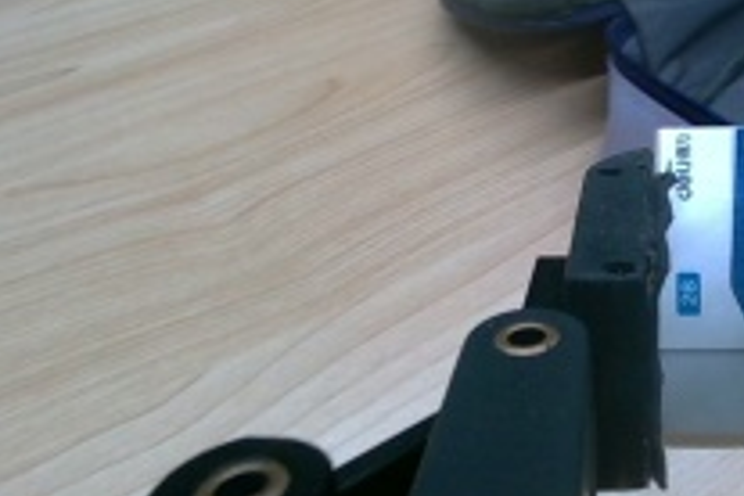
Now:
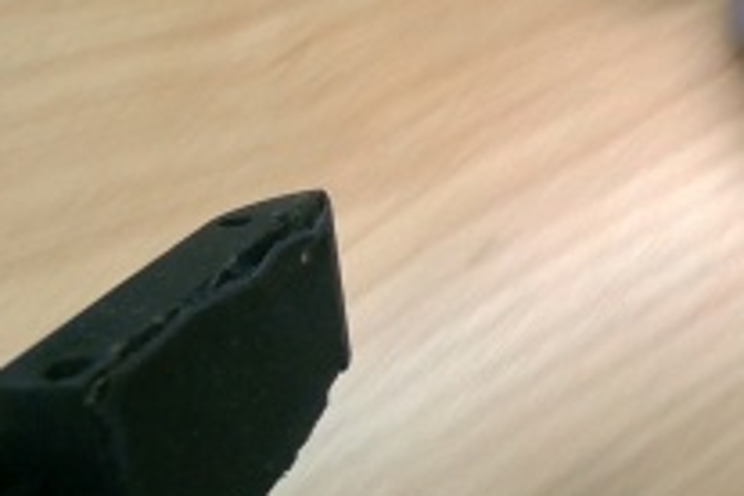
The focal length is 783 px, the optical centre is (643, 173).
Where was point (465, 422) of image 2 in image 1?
hidden
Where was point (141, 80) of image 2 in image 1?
[127, 240]
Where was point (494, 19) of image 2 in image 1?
[410, 175]
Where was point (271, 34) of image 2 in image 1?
[231, 198]
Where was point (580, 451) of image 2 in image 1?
out of view
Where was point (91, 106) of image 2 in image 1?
[86, 262]
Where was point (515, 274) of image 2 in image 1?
[403, 376]
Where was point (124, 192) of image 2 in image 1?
[102, 327]
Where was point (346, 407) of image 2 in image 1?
hidden
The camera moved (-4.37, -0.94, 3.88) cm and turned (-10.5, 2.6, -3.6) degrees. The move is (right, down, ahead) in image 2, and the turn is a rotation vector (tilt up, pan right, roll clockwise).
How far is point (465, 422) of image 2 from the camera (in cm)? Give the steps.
Same point in image 1: hidden, so can't triangulate
Estimated depth: about 13.6 cm
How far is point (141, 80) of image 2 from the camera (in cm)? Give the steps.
Same point in image 1: (127, 240)
Lens distortion: small
Without the rotation = (127, 240) rotated by (10.5, -2.6, 3.6) degrees = (73, 61)
Parallax in x = 73 - 141 = -68 px
Pixels from centre = 73 - 643 = -570 px
Depth = (focal length * move right - pixels from centre * move ahead) / parallax = (783 * (-4.37) - (-570) * 3.88) / (-68) = (-3421.71 - (-2211.6)) / (-68) = -1210.11 / (-68) = 17.8 cm
